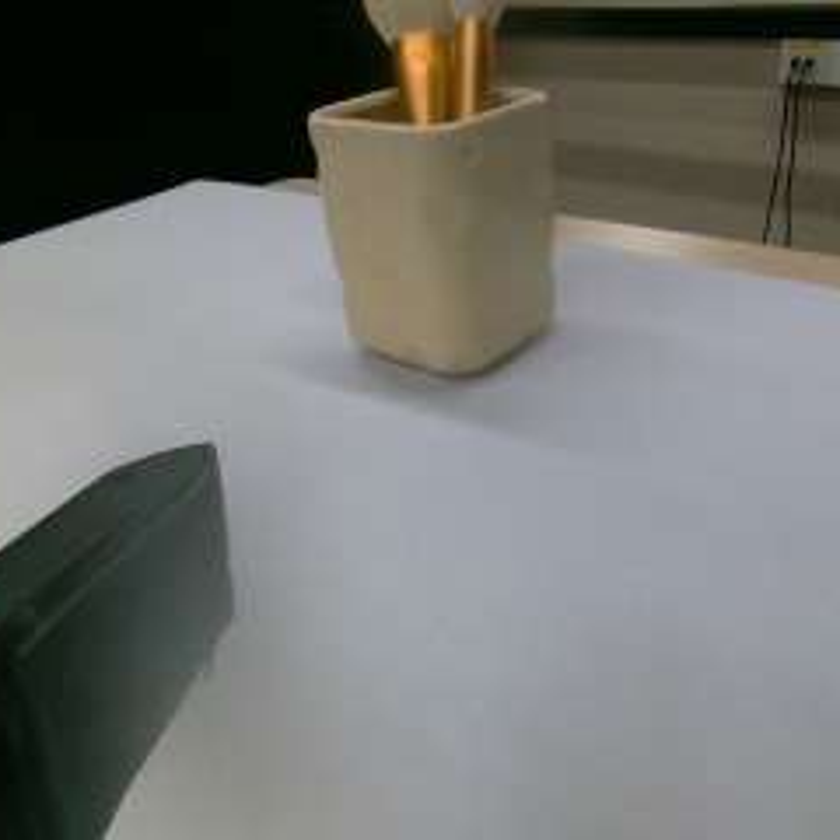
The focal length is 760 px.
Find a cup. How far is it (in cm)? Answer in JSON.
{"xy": [435, 190], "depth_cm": 28.7}
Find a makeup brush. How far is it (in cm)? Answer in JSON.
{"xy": [425, 75], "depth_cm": 32.9}
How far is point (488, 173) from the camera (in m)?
0.295
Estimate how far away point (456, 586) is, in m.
0.232
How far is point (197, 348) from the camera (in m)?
0.384
